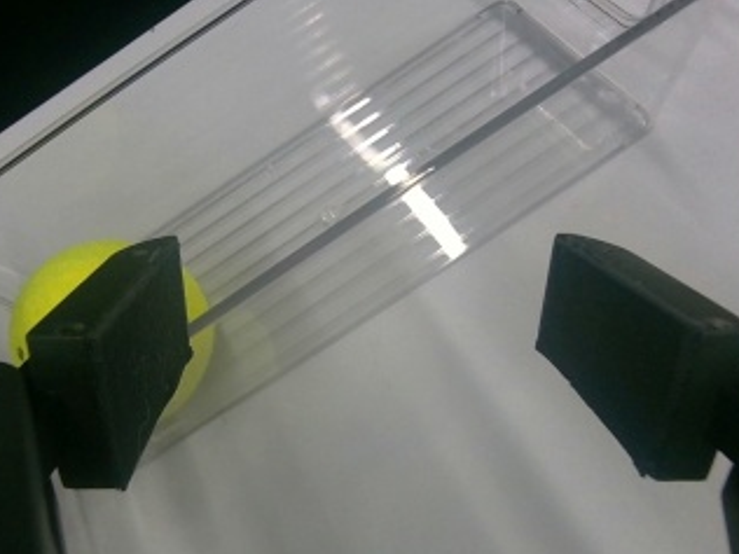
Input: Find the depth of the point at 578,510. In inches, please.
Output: ~6.5in
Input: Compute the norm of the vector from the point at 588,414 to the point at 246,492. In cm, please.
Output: ~12.5cm
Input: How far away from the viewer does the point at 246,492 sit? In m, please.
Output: ~0.188m
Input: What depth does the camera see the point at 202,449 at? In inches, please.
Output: ~7.7in
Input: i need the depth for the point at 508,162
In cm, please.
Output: ~21.1cm
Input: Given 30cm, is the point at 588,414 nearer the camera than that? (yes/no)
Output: Yes
